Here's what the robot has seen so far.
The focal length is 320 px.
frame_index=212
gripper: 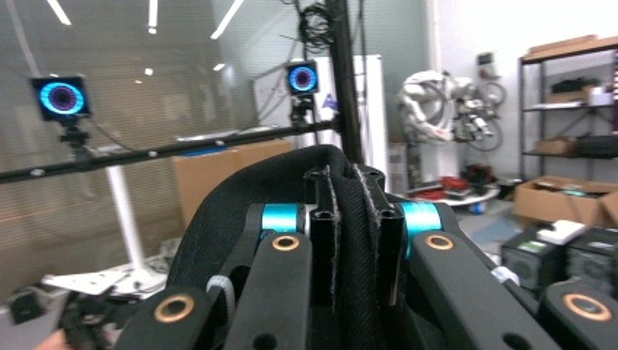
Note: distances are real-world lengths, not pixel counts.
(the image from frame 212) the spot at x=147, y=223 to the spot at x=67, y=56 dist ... 1.28 m
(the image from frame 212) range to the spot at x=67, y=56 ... 2.13 m
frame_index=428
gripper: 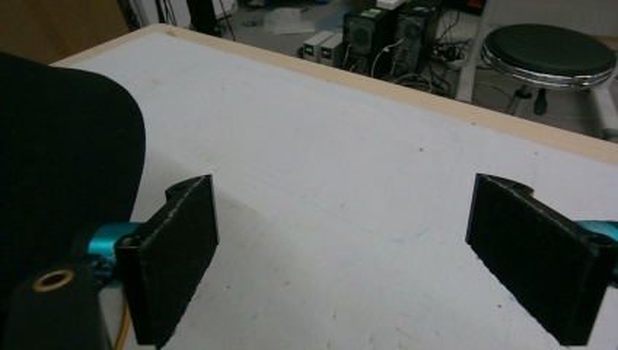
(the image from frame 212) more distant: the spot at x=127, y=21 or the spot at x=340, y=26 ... the spot at x=127, y=21
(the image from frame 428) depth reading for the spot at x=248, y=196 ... 0.30 m
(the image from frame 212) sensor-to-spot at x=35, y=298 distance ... 1.86 m
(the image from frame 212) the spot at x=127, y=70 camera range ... 2.29 m
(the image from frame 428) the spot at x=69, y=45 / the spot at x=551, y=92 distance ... 2.41 m
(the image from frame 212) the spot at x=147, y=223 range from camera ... 2.42 m
